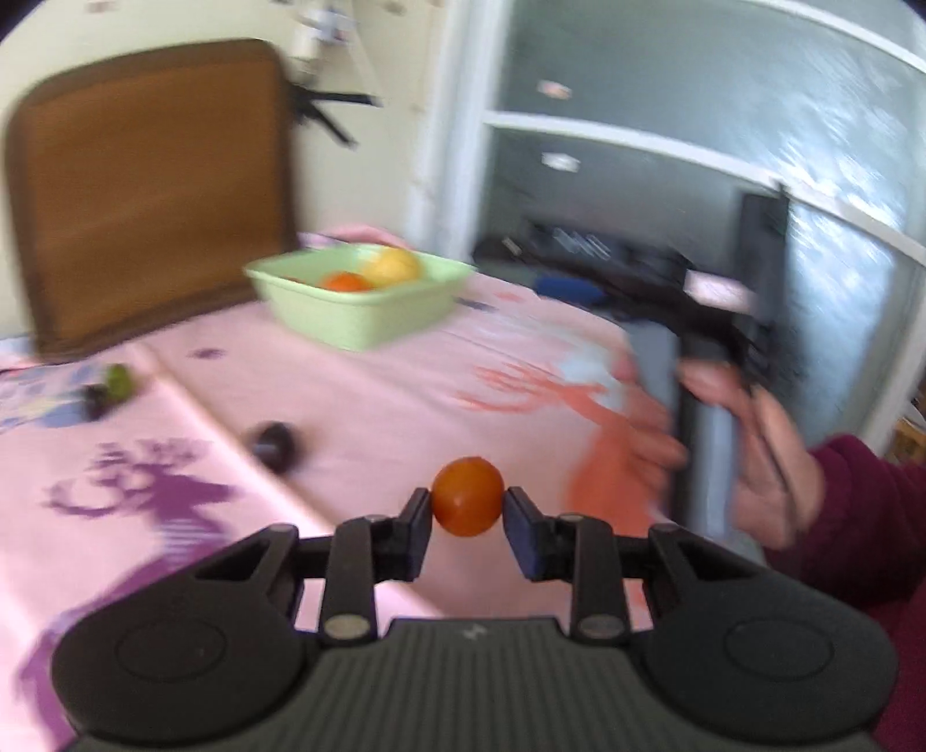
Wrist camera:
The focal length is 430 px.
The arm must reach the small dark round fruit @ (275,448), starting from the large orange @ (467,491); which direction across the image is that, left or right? left
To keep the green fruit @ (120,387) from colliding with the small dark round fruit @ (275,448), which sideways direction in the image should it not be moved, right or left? right
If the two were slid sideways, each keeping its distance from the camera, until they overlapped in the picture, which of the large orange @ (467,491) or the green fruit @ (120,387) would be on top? the large orange
